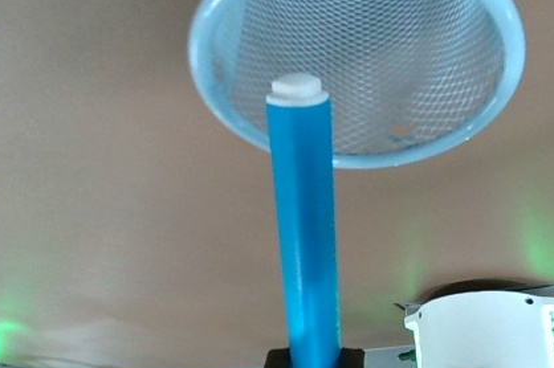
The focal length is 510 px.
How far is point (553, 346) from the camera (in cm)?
53.5
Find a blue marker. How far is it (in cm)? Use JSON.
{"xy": [297, 102], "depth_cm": 10.8}
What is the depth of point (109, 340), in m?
0.829
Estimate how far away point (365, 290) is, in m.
0.579
